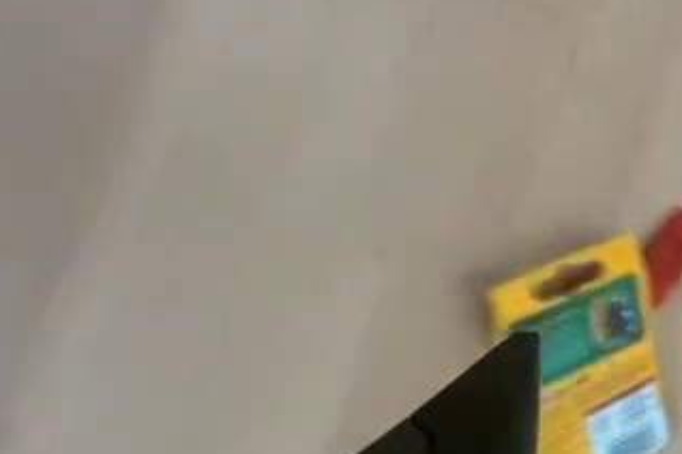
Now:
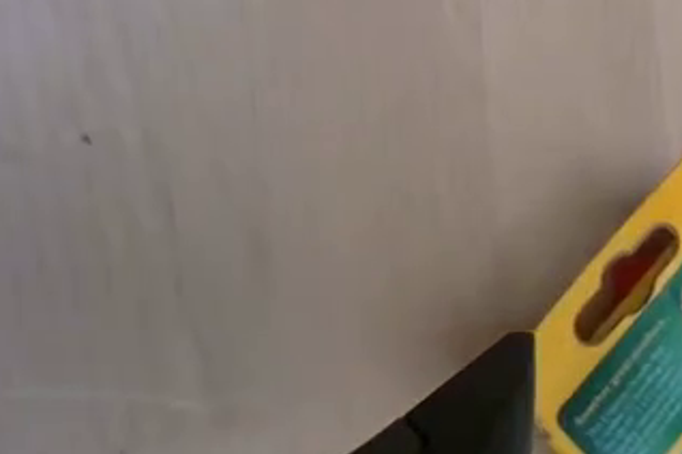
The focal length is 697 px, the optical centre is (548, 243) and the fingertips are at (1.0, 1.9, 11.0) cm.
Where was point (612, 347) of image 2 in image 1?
[547, 307]
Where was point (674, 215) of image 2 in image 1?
[607, 258]
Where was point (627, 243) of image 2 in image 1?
[576, 260]
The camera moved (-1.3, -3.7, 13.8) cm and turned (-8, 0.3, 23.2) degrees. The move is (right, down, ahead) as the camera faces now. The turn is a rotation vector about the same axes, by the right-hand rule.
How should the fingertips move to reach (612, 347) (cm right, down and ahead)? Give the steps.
Same point in image 1: (547, 307)
Lens distortion: small
With the camera's turn undone = (547, 307) rotated by (8, -0.3, -23.2) degrees = (549, 208)
Disparity in y = 208 - 347 = -139 px
Pixels from centre = 208 - 243 = -35 px
Depth = (focal length × move down - pixels from centre × move ahead) / disparity = (697 × (-3.7) - (-35) × 13.8) / (-139) = (-2578.9 - (-483)) / (-139) = -2095.9 / (-139) = 15.1 cm
Right of the camera = (x - centre x) × depth / focal length = (612 - 548) × 15.1 / 697 = 1.4 cm
Down from the camera = (y - centre y) × depth / focal length = (347 - 243) × 15.1 / 697 = 2.3 cm
From the fingertips = (right, down, depth) - fingertips = (1.4, 2.3, 15.1) - (1.0, 1.9, 11.0) = (0.4, 0.4, 4.1) cm
Would closing now pinch that exact spot? no
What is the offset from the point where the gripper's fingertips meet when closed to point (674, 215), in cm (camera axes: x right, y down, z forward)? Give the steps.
Same point in image 1: (607, 258)
Lens distortion: small
With the camera's turn undone = (607, 258) rotated by (8, -0.3, -23.2) degrees = (586, 139)
Disparity in x = 586 - 674 = -88 px
Pixels from centre = 586 - 548 = 38 px
Depth = (focal length × move right - pixels from centre × move ahead) / disparity = (697 × (-1.3) - 38 × 13.8) / (-88) = (-906.1 - 524.4) / (-88) = -1430.5 / (-88) = 16.3 cm
Right of the camera = (x - centre x) × depth / focal length = (674 - 548) × 16.3 / 697 = 2.9 cm
Down from the camera = (y - centre y) × depth / focal length = (215 - 243) × 16.3 / 697 = -0.7 cm
From the fingertips = (right, down, depth) - fingertips = (2.9, -0.7, 16.3) - (1.0, 1.9, 11.0) = (1.9, -2.6, 5.3) cm
Would closing now pinch that exact spot? no
